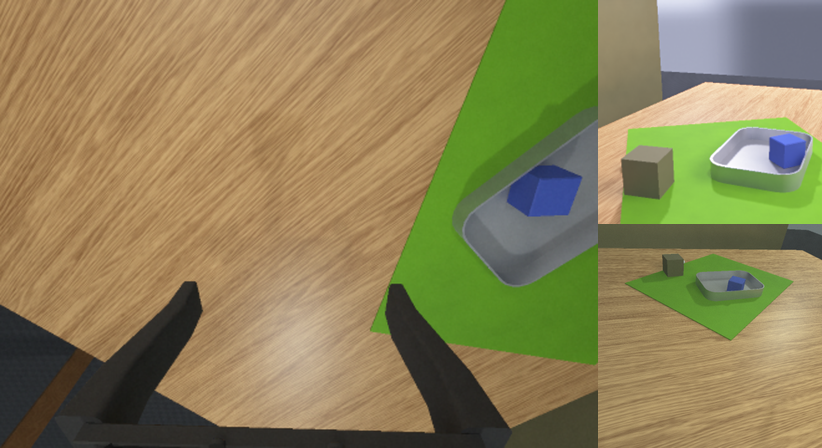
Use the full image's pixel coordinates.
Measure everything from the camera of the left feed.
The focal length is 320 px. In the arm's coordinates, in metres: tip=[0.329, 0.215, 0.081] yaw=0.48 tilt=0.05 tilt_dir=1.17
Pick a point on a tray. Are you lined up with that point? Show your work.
Tray: at (595, 210)
Going straight down, the gripper lands at: (296, 182)
Offset right in the picture ≈ 0.301 m
Offset up in the picture ≈ -0.030 m
Picture right, in the arm's axes = (cos(yaw), sin(yaw)) = (cos(0.48), sin(0.48)) = (0.887, 0.462)
Picture up, in the arm's axes = (-sin(yaw), cos(yaw)) = (-0.462, 0.887)
Move = offset right × picture right + offset up × picture up = 0.301 × (0.887, 0.462) + (-0.030) × (-0.462, 0.887) = (0.281, 0.112) m
Target = tip + move = (0.329, 0.215) + (0.281, 0.112) = (0.610, 0.327) m
Distance to move = √(0.281² + 0.112²) = 0.302 m
Lined up (within 0.02 m)? 0.302 ≥ 0.02, so no
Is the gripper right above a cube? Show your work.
Cube: at (545, 191)
Going straight down, the gripper lands at: (296, 182)
Offset right in the picture ≈ 0.213 m
Offset up in the picture ≈ 0.004 m
Picture right, in the arm's axes = (cos(yaw), sin(yaw)) = (cos(0.48), sin(0.48)) = (0.887, 0.462)
Picture up, in the arm's axes = (-sin(yaw), cos(yaw)) = (-0.462, 0.887)
Move = offset right × picture right + offset up × picture up = 0.213 × (0.887, 0.462) + 0.004 × (-0.462, 0.887) = (0.187, 0.102) m
Target = tip + move = (0.329, 0.215) + (0.187, 0.102) = (0.516, 0.317) m
Distance to move = √(0.187² + 0.102²) = 0.213 m
Lined up (within 0.02 m)? 0.213 ≥ 0.02, so no
